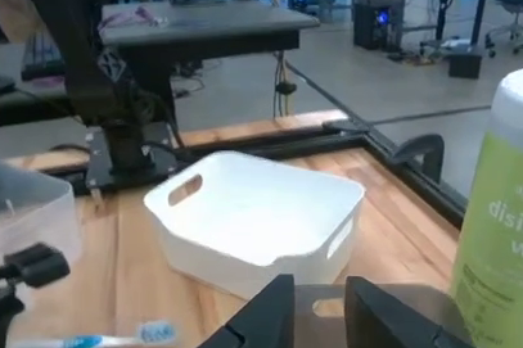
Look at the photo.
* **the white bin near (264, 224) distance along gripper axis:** 370 mm
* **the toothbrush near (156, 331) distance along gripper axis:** 204 mm
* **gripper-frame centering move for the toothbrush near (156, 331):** left by 124 mm / down by 160 mm
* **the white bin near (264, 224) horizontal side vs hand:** left
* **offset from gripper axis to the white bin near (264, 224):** left by 40 mm / down by 125 mm
